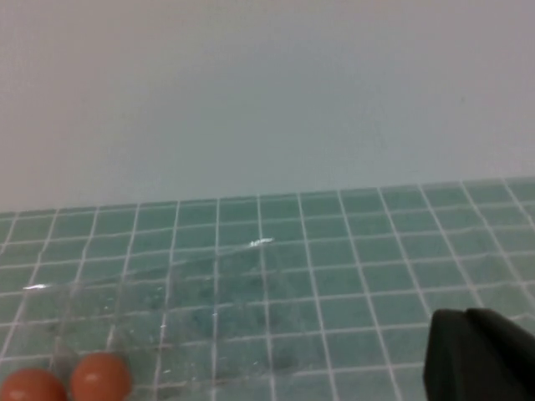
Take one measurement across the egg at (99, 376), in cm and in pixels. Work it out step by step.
Actual size ~ 4.4 cm
Edges: (71, 376), (129, 376)
Apparent size = 129 - 71 = 58 px
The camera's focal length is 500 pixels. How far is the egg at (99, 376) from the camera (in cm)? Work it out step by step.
Distance from the camera = focal length * actual size / apparent size = 500 * 4.4 / 58 = 37.9 cm
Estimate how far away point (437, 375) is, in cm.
10.7
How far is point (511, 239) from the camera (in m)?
0.536
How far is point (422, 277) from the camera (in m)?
0.497
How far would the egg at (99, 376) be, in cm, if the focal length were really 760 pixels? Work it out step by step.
Distance from the camera = focal length * actual size / apparent size = 760 * 4.4 / 58 = 57.7 cm
